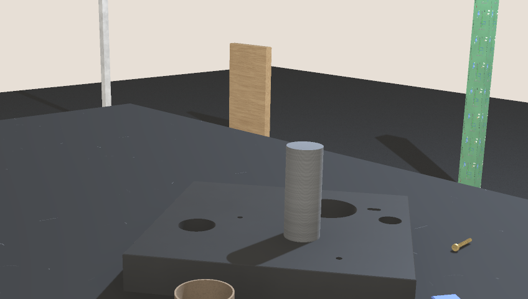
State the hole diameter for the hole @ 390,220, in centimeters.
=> 2 centimetres
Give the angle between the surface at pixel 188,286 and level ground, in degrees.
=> 88 degrees
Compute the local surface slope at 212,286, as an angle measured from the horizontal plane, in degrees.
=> 89 degrees
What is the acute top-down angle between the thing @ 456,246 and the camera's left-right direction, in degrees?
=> 46 degrees
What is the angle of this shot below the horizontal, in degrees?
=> 14 degrees
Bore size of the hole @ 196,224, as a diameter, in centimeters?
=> 3 centimetres
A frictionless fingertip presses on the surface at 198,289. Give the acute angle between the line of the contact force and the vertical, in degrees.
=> 88 degrees
